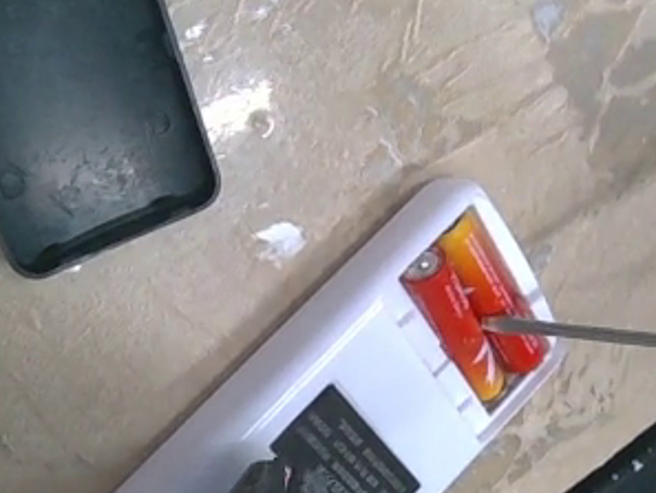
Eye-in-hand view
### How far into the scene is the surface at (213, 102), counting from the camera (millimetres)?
157 millimeters

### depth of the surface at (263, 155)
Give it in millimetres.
164 millimeters

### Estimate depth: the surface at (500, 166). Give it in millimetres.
194 millimeters

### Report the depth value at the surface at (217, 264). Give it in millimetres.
164 millimeters

